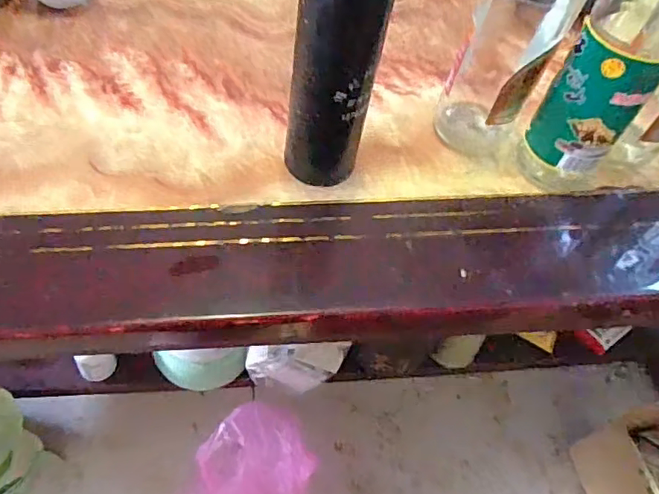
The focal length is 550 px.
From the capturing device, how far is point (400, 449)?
0.823 meters

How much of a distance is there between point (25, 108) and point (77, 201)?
123mm

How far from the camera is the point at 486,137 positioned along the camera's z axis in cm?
50.0

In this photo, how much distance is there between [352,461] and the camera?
2.624ft

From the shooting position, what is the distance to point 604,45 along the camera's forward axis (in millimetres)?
383

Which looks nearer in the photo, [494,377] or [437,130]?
[437,130]

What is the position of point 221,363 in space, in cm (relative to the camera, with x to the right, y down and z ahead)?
(-13.8, 14.6, 69.0)

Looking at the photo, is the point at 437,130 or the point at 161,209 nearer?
the point at 161,209

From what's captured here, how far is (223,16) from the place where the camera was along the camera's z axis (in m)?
0.571

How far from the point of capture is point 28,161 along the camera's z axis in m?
0.427

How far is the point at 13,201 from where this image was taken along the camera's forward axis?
404 millimetres

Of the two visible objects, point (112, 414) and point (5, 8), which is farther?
point (112, 414)

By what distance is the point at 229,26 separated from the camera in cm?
56.4

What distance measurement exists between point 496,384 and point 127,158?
66.6cm

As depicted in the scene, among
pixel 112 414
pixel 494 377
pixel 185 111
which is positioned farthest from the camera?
pixel 494 377

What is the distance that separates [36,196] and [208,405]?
1.626 feet

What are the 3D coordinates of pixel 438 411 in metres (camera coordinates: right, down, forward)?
(0.160, 0.243, 0.852)

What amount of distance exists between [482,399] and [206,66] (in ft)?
2.092

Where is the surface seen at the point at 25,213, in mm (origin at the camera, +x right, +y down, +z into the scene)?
(-235, -25, 401)

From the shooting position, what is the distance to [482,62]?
0.512 meters

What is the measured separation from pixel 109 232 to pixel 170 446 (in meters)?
0.495

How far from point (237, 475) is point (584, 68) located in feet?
1.850

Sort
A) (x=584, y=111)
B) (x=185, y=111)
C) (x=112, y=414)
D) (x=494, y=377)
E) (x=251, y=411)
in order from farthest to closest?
(x=494, y=377) → (x=112, y=414) → (x=251, y=411) → (x=185, y=111) → (x=584, y=111)
